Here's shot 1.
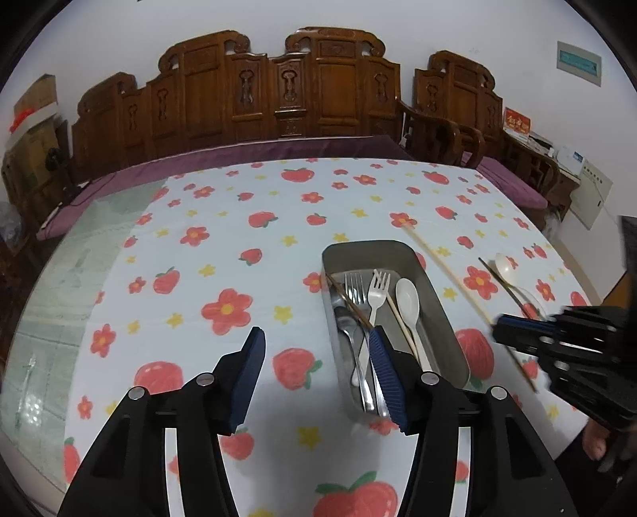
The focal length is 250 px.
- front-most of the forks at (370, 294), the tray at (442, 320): The tray
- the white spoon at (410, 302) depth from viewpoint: 0.294 m
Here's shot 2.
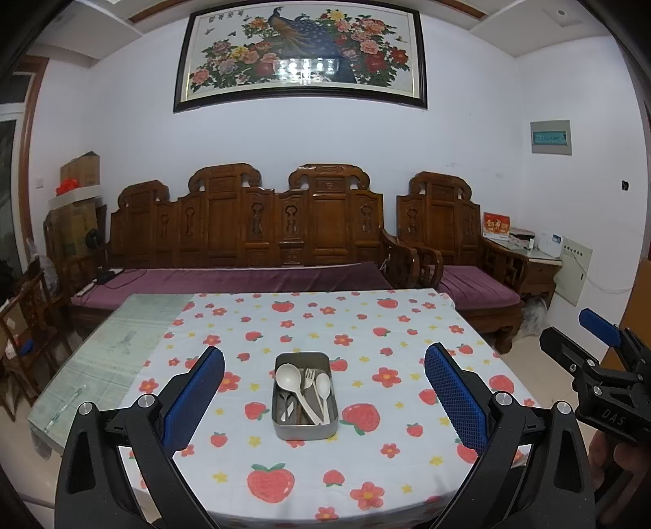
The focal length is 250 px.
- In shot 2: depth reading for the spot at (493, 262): 1.461 m
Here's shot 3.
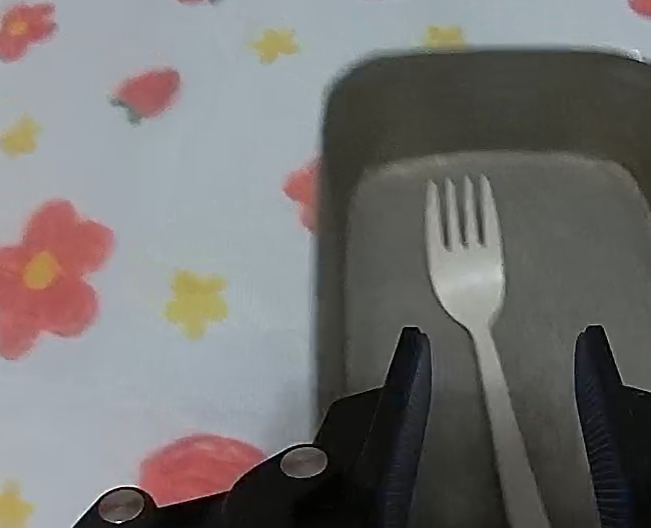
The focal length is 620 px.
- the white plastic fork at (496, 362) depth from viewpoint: 0.185 m
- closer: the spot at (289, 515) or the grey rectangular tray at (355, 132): The spot at (289, 515)
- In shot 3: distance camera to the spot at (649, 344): 0.183 m
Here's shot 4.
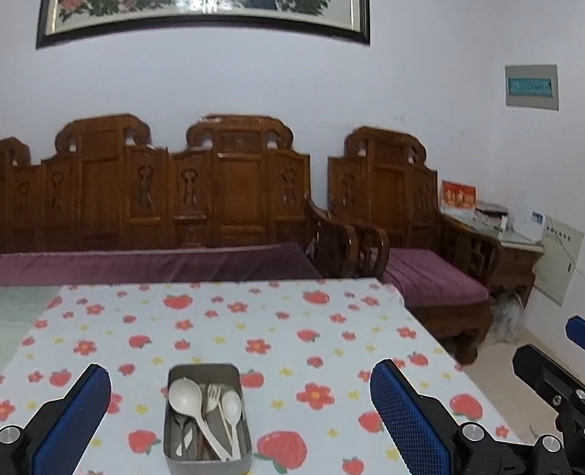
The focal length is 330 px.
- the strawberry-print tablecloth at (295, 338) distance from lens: 0.716 m
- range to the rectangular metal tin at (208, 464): 0.335 m
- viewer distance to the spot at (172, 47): 1.353 m
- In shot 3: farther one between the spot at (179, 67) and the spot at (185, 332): The spot at (179, 67)
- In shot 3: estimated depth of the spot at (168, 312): 0.217 m
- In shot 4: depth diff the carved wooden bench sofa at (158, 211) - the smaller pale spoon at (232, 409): 0.995 m
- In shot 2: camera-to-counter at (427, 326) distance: 0.766 m
